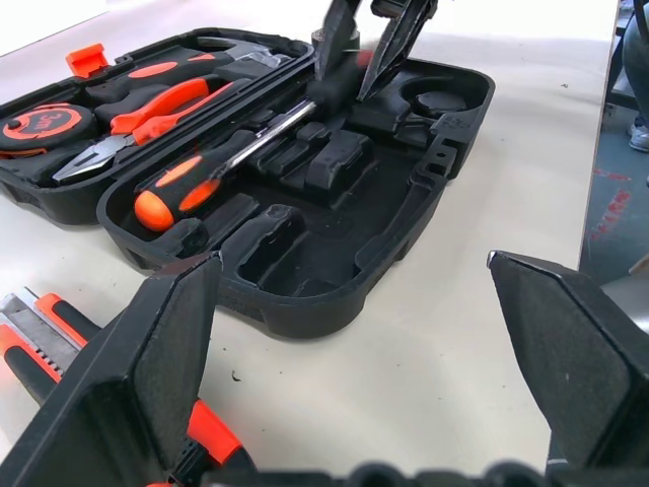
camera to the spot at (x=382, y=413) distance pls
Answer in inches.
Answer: Depth: 5.4 in.
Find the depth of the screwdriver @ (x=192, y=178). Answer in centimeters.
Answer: The depth is 20.4 cm.
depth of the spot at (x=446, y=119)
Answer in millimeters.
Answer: About 242 mm.
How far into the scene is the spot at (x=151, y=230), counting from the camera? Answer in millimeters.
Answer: About 193 mm.
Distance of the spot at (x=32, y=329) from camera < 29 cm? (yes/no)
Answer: Yes.
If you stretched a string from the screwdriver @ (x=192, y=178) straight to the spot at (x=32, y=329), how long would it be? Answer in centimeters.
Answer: About 9.6 cm apart.
